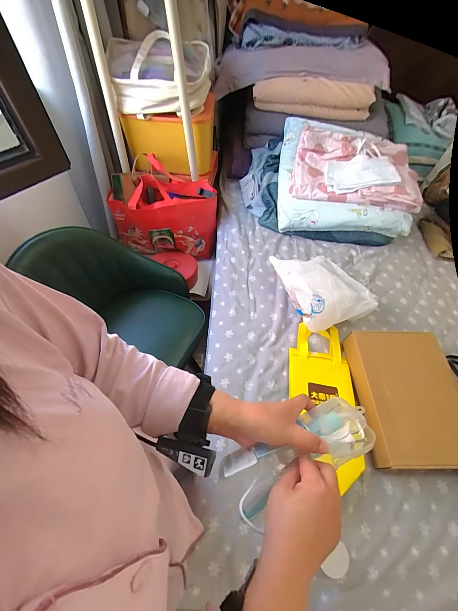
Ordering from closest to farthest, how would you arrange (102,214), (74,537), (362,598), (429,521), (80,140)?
(74,537)
(362,598)
(429,521)
(80,140)
(102,214)

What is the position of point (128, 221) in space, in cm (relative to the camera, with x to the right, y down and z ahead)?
(-40.9, -33.8, 109.1)

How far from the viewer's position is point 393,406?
2.402 ft

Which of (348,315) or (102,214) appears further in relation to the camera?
(102,214)

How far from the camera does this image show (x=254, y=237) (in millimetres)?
1149

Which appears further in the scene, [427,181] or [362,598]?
[427,181]

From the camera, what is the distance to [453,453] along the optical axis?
650mm

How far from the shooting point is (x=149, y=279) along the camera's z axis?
1006mm

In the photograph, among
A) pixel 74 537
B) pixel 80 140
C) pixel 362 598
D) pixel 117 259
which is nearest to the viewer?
pixel 74 537

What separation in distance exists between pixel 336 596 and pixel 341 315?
2.106ft

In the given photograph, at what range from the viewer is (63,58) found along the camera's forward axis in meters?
0.81

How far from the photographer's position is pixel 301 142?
110.1 cm

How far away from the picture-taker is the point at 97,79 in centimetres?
85.4

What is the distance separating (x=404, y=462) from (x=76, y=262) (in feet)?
3.60

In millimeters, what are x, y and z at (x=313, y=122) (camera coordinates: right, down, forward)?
(350, -755, 1111)

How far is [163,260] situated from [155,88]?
0.59 meters

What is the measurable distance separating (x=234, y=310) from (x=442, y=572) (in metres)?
0.80

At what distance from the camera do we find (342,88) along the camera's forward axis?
1.09 m

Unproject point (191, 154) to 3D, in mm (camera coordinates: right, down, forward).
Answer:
(-157, -641, 1142)

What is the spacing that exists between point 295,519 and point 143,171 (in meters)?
1.21

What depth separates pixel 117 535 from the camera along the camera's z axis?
16.8 cm

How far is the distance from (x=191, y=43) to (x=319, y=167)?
669 mm

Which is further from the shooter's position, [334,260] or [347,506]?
[334,260]
